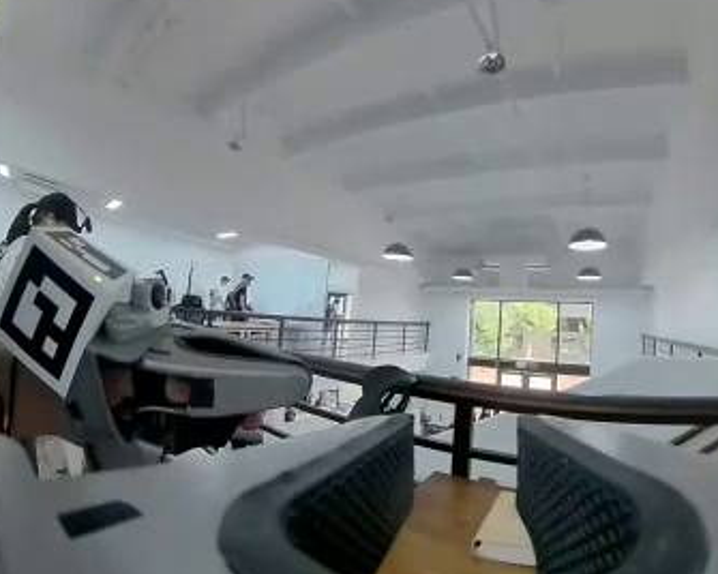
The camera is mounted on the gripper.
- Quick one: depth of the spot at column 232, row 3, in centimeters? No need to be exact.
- 233 centimeters.
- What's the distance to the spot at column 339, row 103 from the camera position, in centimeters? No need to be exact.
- 378 centimeters.
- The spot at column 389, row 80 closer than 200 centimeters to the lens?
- No.
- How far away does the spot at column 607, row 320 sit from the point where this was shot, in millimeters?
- 4910 millimeters.
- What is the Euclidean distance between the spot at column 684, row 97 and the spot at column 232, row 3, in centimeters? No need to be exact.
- 448 centimeters.
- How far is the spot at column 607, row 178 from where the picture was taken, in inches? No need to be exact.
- 147 inches.
